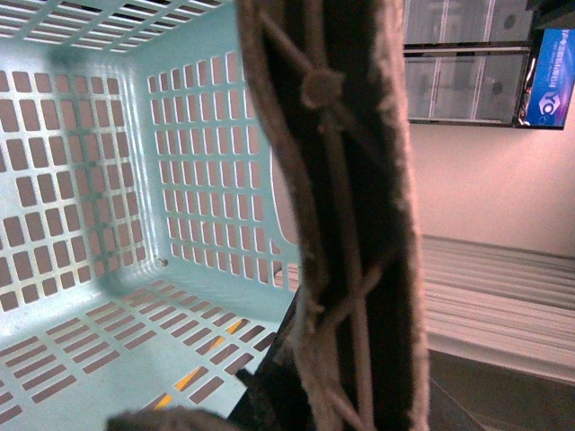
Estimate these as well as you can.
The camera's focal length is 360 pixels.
[INFO] the point at (39,173) vs the basket at (136,225) nearer: The point at (39,173).
[INFO] the point at (102,267) depth from viewpoint: 32.0 cm.
[INFO] the point at (84,24) or the point at (229,311) farther away: The point at (229,311).
[INFO] Distance (the basket at (136,225), the point at (102,267)): 4.7 cm.
[INFO] measured depth of the point at (4,187): 25.2 cm.
